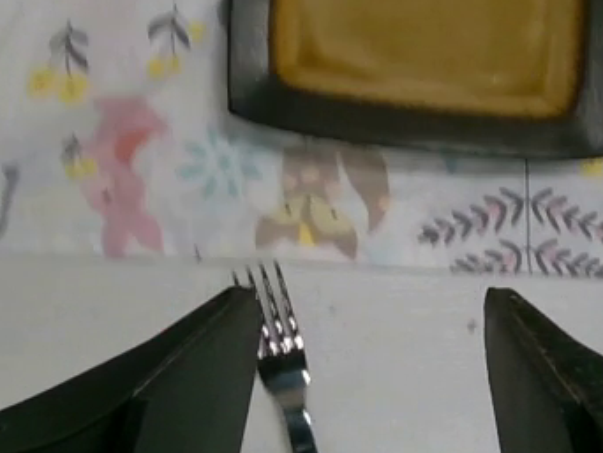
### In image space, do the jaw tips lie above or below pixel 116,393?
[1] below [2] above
[2]

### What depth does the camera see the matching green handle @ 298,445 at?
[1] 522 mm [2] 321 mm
[2]

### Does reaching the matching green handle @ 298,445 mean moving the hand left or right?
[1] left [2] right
[1]

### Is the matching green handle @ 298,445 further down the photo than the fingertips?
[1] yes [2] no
[1]

